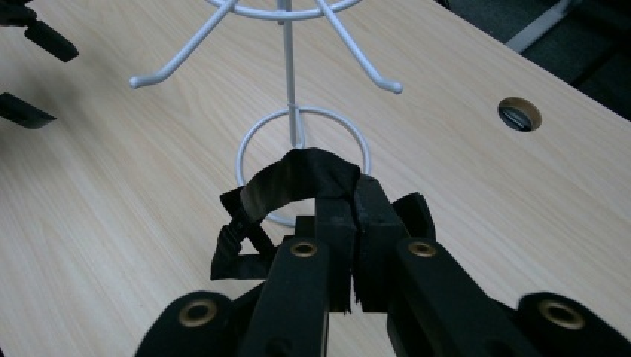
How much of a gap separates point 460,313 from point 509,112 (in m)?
0.409

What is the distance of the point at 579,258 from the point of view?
297mm

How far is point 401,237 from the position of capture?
79mm

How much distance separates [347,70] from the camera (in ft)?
1.278

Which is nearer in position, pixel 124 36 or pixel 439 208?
pixel 439 208

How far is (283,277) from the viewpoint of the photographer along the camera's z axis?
6.4 centimetres

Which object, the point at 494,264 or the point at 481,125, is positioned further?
the point at 481,125

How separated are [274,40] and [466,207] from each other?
0.985ft

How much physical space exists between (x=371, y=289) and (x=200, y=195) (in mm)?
266

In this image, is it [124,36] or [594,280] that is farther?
[124,36]

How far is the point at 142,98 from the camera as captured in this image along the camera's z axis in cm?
36.6

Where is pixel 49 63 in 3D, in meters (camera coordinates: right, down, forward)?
(-0.319, -0.140, 0.387)

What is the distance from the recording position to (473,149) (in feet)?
1.132

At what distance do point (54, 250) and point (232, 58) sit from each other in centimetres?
27.3

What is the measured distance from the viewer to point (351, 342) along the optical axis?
10.35 inches

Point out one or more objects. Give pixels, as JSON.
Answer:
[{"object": "strap", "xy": [293, 179]}]

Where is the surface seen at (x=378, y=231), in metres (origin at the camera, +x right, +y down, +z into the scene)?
(0.016, 0.013, 0.078)

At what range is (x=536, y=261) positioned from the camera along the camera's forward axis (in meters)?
0.295
